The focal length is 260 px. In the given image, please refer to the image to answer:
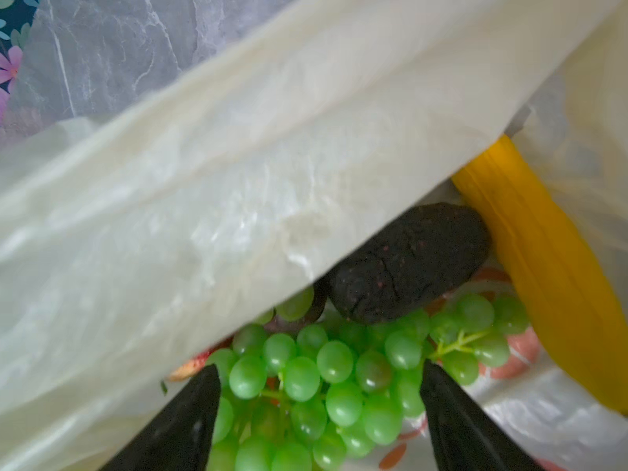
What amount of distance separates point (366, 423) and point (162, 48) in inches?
13.10

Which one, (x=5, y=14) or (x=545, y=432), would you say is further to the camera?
(x=5, y=14)

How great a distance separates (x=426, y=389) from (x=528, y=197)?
96 mm

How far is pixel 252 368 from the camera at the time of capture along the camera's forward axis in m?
0.131

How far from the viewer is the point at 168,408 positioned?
72 millimetres

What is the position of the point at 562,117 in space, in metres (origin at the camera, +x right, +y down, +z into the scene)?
(0.144, -0.064, 0.148)

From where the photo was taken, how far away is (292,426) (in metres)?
0.130

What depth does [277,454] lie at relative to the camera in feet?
0.412

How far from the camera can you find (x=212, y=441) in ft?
0.272

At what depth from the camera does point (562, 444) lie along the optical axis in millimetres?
139

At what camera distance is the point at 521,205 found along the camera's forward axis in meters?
0.122

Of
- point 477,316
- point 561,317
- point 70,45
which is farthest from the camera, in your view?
point 70,45

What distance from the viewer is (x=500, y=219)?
126mm

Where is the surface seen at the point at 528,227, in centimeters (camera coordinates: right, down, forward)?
(9.9, -0.4, 12.0)

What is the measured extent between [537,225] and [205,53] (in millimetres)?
278

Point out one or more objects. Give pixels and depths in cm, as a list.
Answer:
- long yellow plastic banana [549,265]: 11.3 cm

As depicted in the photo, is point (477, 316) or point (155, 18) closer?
point (477, 316)

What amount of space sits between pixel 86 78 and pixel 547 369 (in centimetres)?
46.2
